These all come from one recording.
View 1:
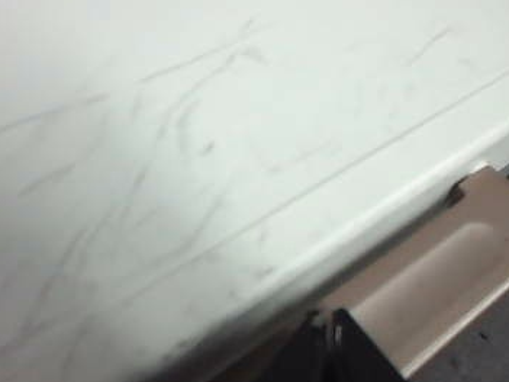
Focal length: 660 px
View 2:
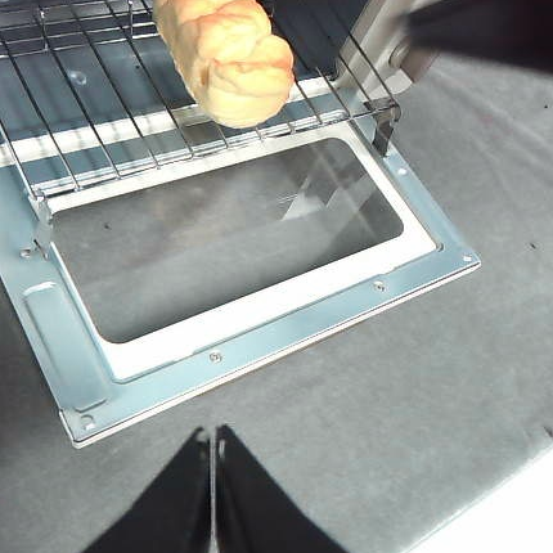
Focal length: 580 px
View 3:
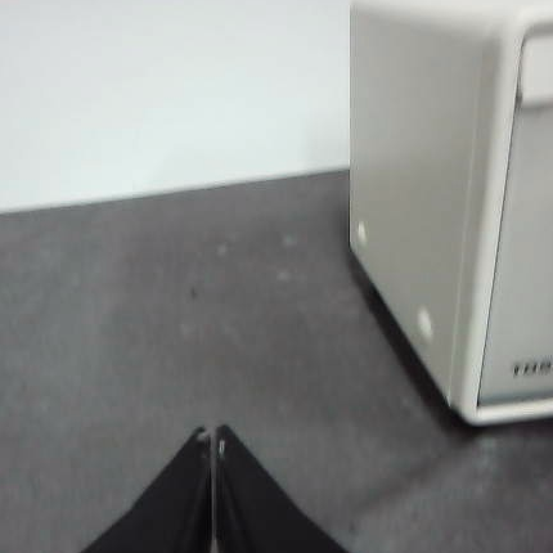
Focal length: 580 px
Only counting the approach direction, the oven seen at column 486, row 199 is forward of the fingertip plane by 11 centimetres.
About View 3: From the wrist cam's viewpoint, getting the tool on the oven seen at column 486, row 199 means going up.
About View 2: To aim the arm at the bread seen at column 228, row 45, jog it 1 centimetre to the right and 9 centimetres up.
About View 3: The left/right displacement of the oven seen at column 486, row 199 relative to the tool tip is 10 centimetres to the right.
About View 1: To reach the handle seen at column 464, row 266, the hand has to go right.
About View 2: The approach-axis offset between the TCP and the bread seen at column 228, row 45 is 23 centimetres.
